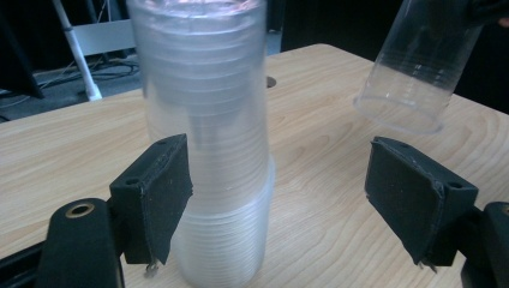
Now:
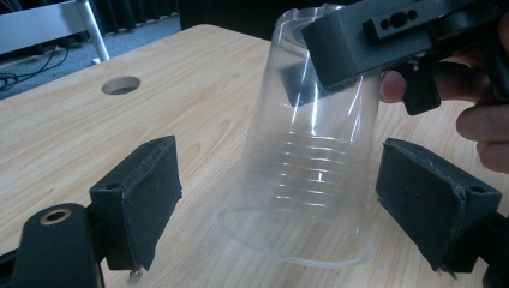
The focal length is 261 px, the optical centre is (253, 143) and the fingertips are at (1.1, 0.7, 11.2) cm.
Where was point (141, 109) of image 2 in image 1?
[279, 102]
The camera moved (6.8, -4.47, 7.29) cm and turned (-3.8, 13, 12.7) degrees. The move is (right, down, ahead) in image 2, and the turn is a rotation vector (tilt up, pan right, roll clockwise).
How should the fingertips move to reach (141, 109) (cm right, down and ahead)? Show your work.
Match in image 1: (279, 102)
Lens distortion: small
With the camera's turn undone = (279, 102) rotated by (3.8, -13, -12.7) degrees = (208, 86)
Shift in x = 208 − 141 = 67 px
Pixels from centre = 208 − 253 = -45 px
Depth = (focal length × move right − pixels from centre × move ahead) / shift = (261 × 6.8 − (-45) × 7.29) / 67 = (1774.8 − (-328.05)) / 67 = 2102.85 / 67 = 31.4 cm
Right of the camera ≈ -13.6 cm
Down from the camera ≈ -4.1 cm
Offset = (right, down, depth) − fingertips = (-13.6, -4.1, 31.4) − (1.1, 0.7, 11.2) = (-14.7, -4.8, 20.2) cm
If I closed now, would that point be between the fingertips? no
